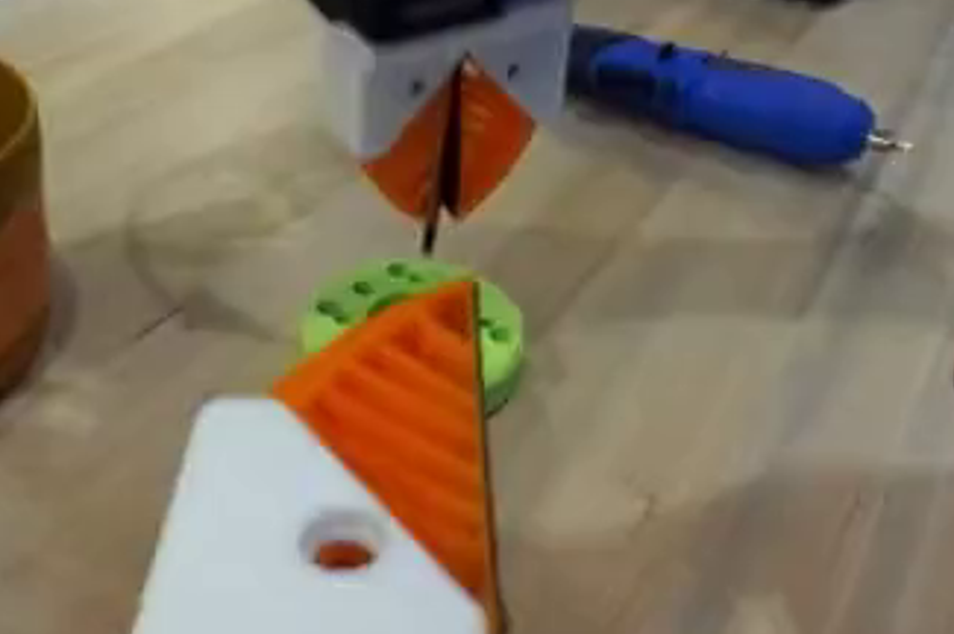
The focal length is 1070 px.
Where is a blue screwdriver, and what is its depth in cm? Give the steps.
Position in the image: (782, 113)
Edge pixels: (726, 141), (748, 65)
Span in pixels = sqrt((748 - 726)**2 + (141 - 65)**2) = 79 px
Physical span ~ 4.2 cm
Depth = focal length * physical span / span in pixels = 1070 * 4.2 / 79 = 56.9 cm
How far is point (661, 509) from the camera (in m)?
0.379
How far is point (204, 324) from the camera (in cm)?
44.5
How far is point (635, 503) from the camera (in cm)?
38.1
